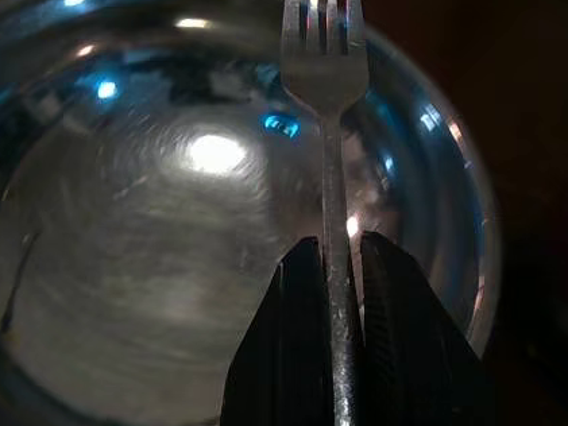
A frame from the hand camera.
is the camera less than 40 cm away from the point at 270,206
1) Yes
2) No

1

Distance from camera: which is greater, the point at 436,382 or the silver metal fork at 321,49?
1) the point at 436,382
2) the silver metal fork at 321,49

2

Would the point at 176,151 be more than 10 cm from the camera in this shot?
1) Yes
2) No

1

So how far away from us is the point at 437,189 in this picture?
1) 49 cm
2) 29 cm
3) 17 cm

3

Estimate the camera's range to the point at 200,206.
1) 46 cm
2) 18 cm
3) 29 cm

2

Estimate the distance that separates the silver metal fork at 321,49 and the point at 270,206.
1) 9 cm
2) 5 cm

2

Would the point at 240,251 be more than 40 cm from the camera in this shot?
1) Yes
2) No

2

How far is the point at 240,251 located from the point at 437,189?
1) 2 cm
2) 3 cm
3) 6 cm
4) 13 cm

3

